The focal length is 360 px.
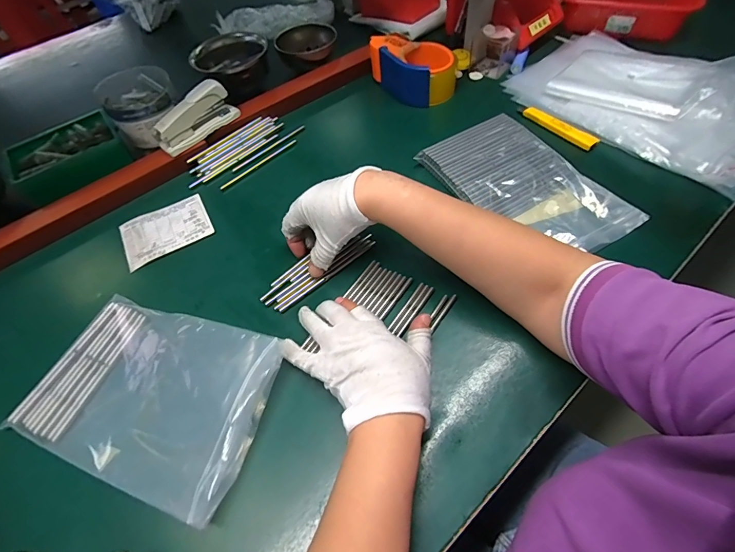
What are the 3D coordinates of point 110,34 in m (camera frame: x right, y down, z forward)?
(-0.567, -0.532, 0.831)

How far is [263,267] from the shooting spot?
0.437 metres

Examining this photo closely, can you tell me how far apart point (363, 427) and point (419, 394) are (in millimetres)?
53

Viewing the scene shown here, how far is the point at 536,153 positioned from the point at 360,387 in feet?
1.220

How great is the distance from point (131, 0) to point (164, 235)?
68.8 centimetres

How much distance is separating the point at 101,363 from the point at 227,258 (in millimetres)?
168

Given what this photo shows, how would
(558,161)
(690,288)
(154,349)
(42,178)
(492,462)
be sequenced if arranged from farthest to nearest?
(42,178) > (558,161) > (154,349) > (492,462) > (690,288)

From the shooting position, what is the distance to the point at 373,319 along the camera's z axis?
0.345 meters

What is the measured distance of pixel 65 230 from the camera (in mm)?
510

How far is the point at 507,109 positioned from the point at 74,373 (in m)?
0.649

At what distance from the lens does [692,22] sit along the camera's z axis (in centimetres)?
56.9

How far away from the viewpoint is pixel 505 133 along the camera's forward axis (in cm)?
49.1

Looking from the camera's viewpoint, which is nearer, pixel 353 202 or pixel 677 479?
pixel 677 479

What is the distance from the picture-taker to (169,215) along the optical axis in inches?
19.74

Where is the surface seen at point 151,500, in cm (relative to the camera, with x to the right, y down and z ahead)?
(-17.3, 18.0, 29.0)

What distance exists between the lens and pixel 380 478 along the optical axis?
24.5 centimetres

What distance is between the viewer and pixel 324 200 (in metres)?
0.358

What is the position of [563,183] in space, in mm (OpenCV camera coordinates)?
(238, -111, 439)

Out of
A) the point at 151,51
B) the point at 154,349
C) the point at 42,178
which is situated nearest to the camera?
the point at 154,349

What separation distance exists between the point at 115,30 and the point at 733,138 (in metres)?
1.143

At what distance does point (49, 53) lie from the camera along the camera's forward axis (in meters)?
0.813

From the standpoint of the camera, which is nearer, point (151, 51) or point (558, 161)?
point (558, 161)

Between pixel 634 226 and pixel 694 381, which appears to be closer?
pixel 694 381
